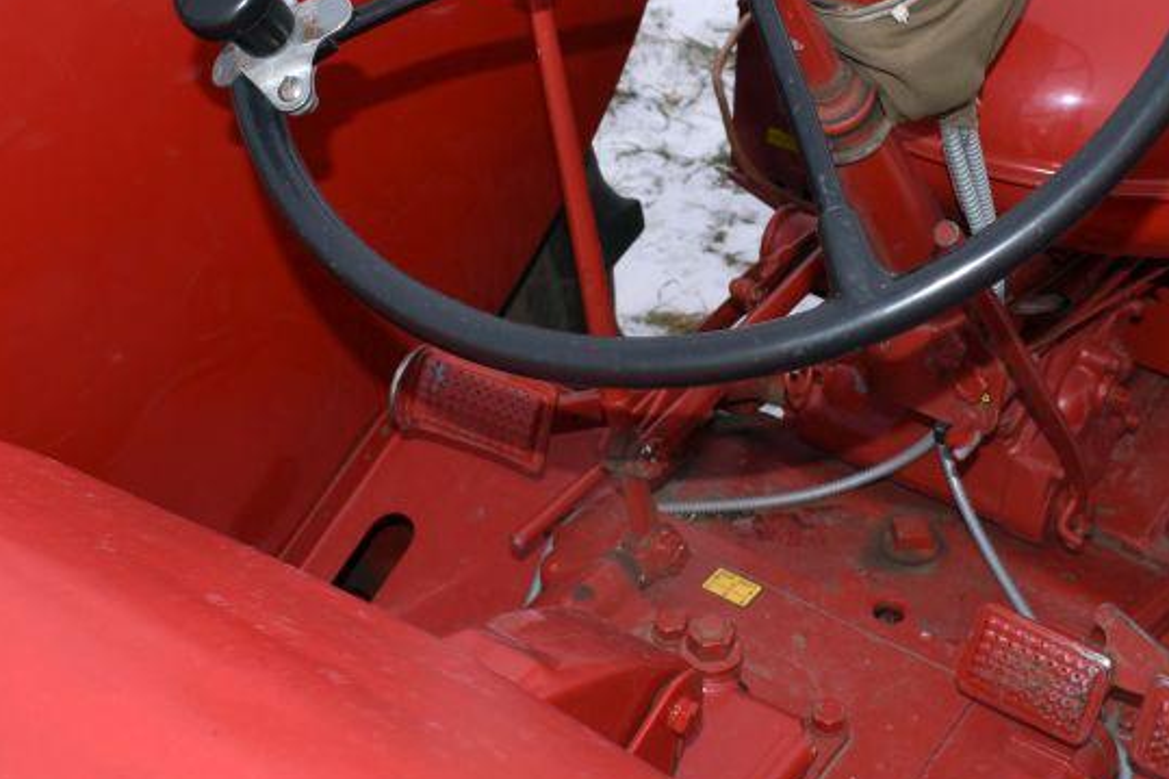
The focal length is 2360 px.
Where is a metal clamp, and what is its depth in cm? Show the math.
Location: (289, 57)
Endpoints: (220, 87), (348, 1)
Apparent span = √((348 − 220)² + (87 − 1)²) = 154 px
Real span ≈ 7.0 cm
Distance from the camera = focal length × real span ÷ apparent span = 2360 × 7.0 ÷ 154 = 107.3 cm
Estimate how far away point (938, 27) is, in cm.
116.5
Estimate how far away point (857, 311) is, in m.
0.998
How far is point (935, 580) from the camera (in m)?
1.415
